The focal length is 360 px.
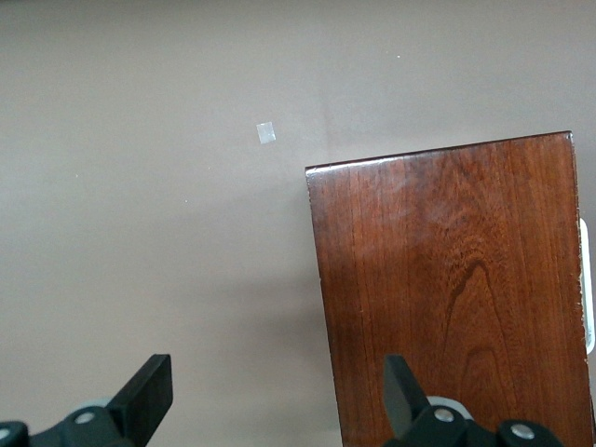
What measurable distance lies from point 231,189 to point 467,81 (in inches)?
15.32

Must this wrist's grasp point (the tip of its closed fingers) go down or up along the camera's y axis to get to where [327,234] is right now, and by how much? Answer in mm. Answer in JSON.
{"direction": "up", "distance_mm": 56}

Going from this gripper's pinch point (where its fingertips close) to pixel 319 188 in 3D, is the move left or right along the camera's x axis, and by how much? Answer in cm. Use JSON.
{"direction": "right", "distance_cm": 2.9}

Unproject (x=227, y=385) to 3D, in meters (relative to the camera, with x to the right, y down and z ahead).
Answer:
(-0.120, 0.258, 0.589)

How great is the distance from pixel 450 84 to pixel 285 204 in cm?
30.3

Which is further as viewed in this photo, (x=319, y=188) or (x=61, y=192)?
(x=61, y=192)

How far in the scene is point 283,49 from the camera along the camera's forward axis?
1.754ft

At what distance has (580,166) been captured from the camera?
53.7 cm

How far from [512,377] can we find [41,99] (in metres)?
0.74

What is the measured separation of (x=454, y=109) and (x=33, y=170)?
0.66 meters

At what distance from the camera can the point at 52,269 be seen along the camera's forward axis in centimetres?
58.3

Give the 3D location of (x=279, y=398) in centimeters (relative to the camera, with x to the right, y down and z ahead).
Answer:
(-3.4, 27.9, 58.8)

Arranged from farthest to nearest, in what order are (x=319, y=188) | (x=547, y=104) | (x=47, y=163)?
(x=47, y=163) → (x=547, y=104) → (x=319, y=188)

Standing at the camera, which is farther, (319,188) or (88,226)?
(88,226)

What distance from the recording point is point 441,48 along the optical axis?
527 millimetres

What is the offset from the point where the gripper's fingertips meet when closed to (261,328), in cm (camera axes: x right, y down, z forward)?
(-5.3, 9.9, 41.4)

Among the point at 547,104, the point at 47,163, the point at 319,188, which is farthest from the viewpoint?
the point at 47,163

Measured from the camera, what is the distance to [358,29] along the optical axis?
1.734 ft

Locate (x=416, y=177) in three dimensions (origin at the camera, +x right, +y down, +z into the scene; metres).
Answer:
(0.111, -0.048, 0.346)

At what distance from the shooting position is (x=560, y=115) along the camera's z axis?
530 mm

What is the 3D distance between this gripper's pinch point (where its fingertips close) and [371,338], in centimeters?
21.9

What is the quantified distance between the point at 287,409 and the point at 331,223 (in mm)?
388

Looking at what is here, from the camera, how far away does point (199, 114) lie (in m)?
0.55

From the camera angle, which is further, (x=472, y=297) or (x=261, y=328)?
(x=261, y=328)

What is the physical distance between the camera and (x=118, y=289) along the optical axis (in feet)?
1.91

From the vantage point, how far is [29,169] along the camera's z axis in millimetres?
568

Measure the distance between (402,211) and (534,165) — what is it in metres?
0.13
